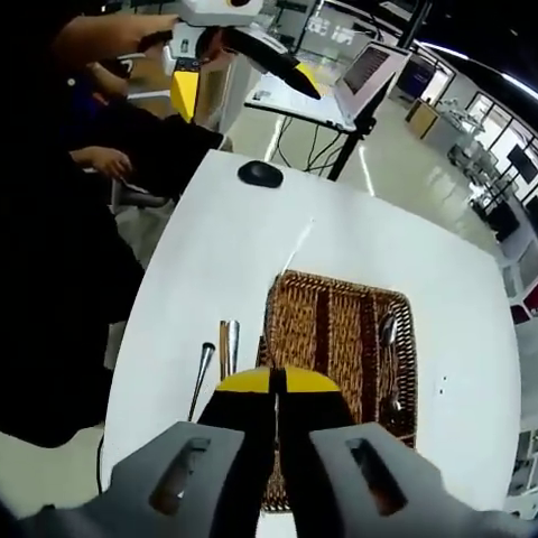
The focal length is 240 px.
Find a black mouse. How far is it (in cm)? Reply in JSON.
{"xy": [257, 173], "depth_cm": 49.3}
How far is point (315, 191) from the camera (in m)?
0.55
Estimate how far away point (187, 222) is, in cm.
41.4
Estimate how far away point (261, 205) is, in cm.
48.0
